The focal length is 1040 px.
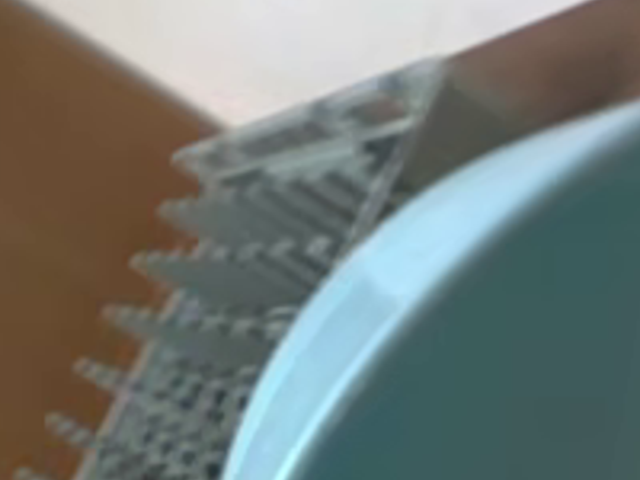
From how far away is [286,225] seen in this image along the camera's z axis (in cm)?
65.6

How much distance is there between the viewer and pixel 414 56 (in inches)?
32.80

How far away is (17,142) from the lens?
3.541 feet

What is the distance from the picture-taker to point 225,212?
76.5 cm

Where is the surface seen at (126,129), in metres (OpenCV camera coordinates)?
(-0.215, -0.121, 1.128)

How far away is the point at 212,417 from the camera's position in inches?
30.13

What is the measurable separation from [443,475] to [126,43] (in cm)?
99.6

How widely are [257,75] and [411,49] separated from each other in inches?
8.56

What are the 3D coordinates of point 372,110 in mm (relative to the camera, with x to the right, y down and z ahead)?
(29, -77, 626)

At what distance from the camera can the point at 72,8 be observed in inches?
41.77

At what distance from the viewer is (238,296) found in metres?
0.693

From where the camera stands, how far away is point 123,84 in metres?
1.133

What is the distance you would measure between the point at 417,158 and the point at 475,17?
244 millimetres

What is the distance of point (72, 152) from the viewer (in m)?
1.100

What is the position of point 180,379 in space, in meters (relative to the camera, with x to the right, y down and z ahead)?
(-0.116, 0.114, 0.843)
